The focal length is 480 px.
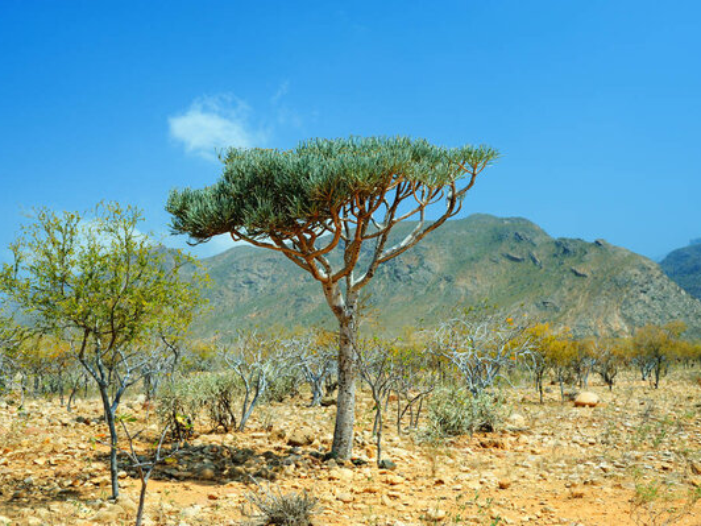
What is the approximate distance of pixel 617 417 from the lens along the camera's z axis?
56.9 feet

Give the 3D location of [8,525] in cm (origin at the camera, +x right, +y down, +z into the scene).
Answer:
(-453, 347, 654)

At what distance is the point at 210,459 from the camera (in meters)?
10.7

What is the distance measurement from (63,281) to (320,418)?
11.9 meters

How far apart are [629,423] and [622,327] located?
69.9 m

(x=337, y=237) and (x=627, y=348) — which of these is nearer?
(x=337, y=237)

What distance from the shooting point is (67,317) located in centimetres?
769

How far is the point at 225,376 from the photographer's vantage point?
47.1ft

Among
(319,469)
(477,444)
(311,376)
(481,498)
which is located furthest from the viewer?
(311,376)

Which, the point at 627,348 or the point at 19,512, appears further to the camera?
the point at 627,348

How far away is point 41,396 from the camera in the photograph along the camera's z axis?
105ft

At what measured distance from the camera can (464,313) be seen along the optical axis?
19.3 meters

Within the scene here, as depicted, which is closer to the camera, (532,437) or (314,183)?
(314,183)

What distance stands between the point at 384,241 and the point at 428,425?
20.4 feet

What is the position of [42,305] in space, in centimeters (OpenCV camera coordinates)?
(-486, 66, 778)

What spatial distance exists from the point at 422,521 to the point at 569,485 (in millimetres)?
3569

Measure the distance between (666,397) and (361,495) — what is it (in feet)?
76.6

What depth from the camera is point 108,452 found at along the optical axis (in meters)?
11.3

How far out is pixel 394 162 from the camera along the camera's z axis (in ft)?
30.1

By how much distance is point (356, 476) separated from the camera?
9.31 meters

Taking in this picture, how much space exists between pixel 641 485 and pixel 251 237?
8563 mm

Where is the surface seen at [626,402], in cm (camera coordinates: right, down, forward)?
(1302, 658, 2230)

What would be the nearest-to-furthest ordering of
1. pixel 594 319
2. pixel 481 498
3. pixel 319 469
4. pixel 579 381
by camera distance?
1. pixel 481 498
2. pixel 319 469
3. pixel 579 381
4. pixel 594 319
